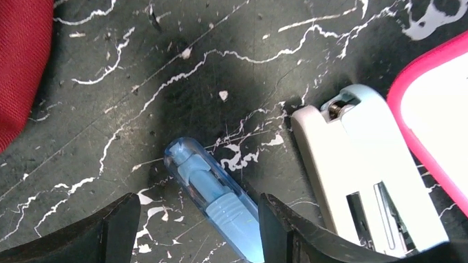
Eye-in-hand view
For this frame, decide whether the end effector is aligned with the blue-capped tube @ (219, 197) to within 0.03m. Yep
